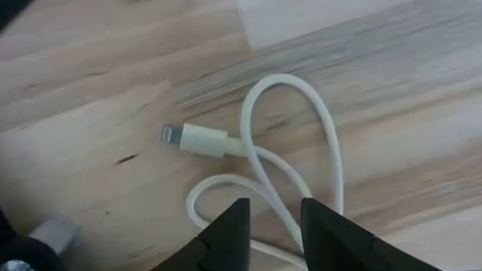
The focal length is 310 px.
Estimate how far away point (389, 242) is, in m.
0.131
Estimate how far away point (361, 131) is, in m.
0.115
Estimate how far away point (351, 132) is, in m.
0.114
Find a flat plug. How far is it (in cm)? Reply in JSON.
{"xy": [193, 137], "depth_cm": 10.7}
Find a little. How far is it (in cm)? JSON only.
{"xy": [275, 252], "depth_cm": 12.6}
